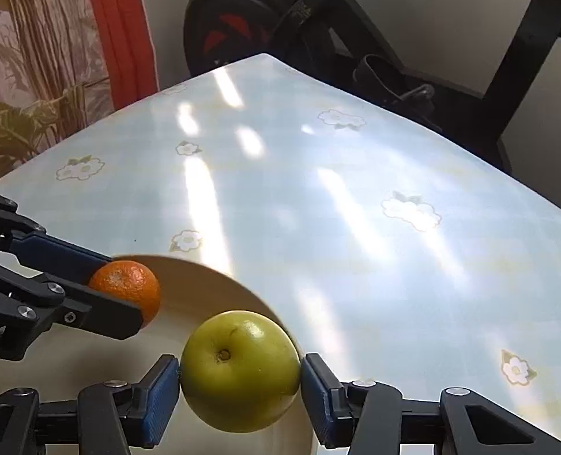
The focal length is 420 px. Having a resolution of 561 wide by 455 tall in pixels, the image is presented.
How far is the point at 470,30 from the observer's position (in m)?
0.839

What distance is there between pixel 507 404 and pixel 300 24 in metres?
0.755

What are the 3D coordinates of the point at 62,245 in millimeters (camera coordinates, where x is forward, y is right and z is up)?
(194, -107, -7)

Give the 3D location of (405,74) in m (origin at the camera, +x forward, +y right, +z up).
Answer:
(0.641, 0.202, 0.246)

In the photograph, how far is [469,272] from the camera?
0.897ft

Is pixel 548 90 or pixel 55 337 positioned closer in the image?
pixel 55 337

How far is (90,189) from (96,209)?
29mm

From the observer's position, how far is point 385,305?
25.4 cm

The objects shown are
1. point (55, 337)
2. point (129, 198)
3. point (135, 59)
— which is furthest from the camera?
point (135, 59)

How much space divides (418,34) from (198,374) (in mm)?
1027

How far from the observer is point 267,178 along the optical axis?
34.1 centimetres

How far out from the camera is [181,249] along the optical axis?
285 millimetres

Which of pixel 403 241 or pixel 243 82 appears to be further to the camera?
pixel 243 82

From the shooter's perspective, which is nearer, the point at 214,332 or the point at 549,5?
the point at 214,332

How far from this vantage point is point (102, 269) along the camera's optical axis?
0.659 ft

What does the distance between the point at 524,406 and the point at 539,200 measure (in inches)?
8.07

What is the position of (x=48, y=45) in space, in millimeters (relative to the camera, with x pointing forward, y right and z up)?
(595, -375, 313)

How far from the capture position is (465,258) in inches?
11.10

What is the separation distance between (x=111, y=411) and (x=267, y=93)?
416mm

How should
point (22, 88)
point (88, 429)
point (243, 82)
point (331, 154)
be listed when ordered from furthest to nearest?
1. point (22, 88)
2. point (243, 82)
3. point (331, 154)
4. point (88, 429)

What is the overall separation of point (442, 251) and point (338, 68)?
64.7 centimetres

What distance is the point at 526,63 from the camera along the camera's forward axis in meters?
0.559

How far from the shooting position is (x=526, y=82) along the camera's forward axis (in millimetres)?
576
